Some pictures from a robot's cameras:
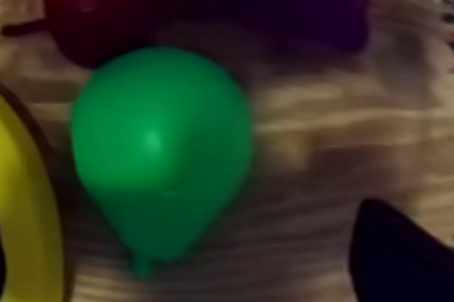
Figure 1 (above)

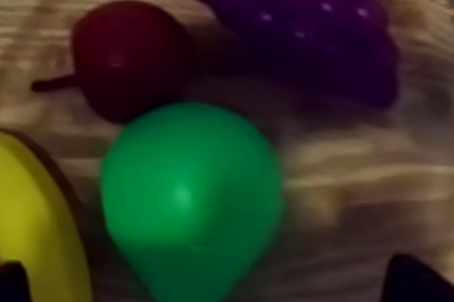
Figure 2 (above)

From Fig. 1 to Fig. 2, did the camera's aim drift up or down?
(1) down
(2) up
2
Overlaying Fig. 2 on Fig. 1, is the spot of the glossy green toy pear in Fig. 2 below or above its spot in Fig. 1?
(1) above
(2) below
2
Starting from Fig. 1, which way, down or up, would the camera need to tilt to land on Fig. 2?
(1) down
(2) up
2
